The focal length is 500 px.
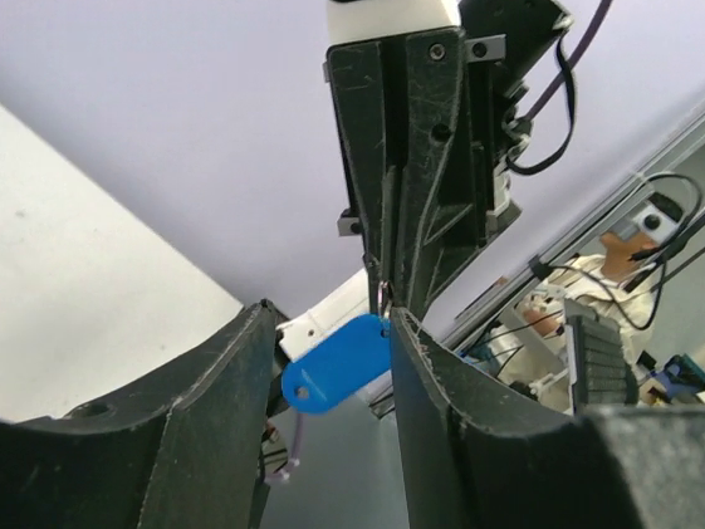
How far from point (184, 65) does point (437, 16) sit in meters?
0.686

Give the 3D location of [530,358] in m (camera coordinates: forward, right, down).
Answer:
(1.534, 0.551, 0.291)

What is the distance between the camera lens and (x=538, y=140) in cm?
75.3

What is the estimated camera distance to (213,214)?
866 millimetres

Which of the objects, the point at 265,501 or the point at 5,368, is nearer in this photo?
the point at 5,368

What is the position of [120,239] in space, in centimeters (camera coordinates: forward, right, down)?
(76.2, -36.2, -3.9)

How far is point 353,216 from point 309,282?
65.6cm

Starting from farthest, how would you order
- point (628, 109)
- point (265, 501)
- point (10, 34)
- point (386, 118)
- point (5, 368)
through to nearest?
point (10, 34), point (628, 109), point (265, 501), point (5, 368), point (386, 118)

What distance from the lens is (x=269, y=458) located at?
65.4cm

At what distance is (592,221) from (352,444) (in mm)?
522

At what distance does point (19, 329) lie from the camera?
530 mm

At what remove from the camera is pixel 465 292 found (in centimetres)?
86.3

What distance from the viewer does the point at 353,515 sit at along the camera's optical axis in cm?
69.6

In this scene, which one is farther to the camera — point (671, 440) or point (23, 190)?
point (23, 190)

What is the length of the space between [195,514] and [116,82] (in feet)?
2.887

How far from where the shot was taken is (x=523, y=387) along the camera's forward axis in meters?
1.534

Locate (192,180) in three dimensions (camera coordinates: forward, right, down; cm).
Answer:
(84.8, -27.6, -14.6)

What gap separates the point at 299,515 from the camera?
24.64 inches

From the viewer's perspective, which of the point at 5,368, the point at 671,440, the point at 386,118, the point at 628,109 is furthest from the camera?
the point at 628,109

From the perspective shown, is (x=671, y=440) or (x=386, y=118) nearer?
(x=671, y=440)

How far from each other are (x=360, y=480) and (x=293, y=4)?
0.734 metres

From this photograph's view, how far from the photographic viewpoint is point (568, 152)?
2.497 ft

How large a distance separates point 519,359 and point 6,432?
164.5cm
